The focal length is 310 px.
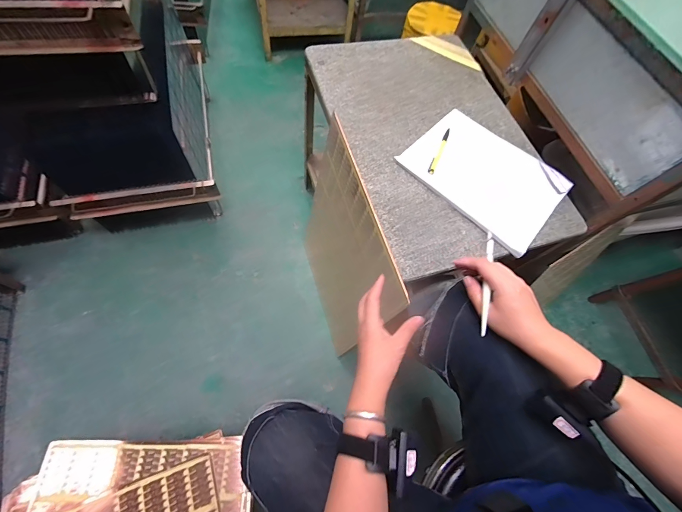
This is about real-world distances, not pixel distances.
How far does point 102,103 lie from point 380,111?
2.036 ft

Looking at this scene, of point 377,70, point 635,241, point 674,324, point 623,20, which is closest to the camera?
point 623,20

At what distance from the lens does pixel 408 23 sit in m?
1.064

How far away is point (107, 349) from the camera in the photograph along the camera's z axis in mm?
832

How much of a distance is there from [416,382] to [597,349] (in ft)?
2.176

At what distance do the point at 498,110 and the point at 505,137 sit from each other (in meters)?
0.081

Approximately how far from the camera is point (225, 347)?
89.4 cm

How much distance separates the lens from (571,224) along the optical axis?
568 mm

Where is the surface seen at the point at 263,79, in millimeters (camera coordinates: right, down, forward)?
(-337, -768, 1333)

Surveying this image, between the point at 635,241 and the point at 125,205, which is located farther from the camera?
the point at 635,241

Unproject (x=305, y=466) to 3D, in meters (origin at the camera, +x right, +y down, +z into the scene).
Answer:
(-0.050, 0.290, 0.422)

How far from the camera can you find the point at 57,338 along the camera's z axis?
0.827m

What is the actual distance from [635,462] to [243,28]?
1.937m

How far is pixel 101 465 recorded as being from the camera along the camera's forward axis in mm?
593

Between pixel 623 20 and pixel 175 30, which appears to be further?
pixel 175 30

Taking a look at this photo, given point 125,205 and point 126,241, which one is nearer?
point 125,205

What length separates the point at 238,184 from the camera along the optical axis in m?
1.065

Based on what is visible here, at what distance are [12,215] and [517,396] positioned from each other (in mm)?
1185

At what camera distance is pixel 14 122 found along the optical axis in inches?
24.69

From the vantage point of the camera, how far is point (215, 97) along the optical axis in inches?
48.97

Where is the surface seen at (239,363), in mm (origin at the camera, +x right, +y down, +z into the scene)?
(-291, 308, 878)

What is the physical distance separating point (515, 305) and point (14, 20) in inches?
35.74

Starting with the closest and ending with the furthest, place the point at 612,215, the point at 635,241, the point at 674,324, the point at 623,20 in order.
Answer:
1. the point at 623,20
2. the point at 612,215
3. the point at 674,324
4. the point at 635,241
